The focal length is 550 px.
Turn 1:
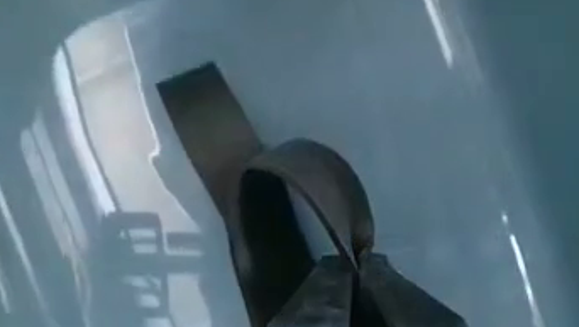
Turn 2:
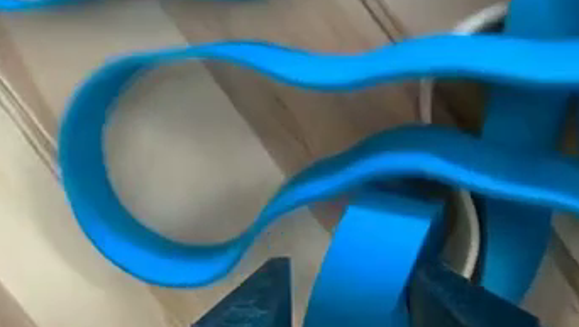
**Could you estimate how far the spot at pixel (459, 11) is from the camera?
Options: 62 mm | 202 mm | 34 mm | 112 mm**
112 mm

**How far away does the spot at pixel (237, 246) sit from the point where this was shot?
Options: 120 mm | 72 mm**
120 mm

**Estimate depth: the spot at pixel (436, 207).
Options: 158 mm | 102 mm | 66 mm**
102 mm

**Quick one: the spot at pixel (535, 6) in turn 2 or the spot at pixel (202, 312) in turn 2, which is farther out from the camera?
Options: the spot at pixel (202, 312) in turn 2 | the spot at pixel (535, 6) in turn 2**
the spot at pixel (202, 312) in turn 2

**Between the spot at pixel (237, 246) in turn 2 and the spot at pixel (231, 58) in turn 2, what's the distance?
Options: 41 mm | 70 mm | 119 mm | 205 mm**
41 mm

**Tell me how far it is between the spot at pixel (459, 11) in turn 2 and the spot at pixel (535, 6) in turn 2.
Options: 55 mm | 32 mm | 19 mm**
19 mm

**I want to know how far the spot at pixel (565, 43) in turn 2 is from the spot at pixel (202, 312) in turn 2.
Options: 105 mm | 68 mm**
105 mm

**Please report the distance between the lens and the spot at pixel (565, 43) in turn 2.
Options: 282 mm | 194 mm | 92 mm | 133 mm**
92 mm

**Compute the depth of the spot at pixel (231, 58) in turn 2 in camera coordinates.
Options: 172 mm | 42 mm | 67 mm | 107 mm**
107 mm

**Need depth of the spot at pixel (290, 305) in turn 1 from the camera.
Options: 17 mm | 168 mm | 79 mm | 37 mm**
79 mm

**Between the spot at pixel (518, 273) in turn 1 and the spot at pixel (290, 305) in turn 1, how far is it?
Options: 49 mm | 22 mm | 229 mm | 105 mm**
105 mm

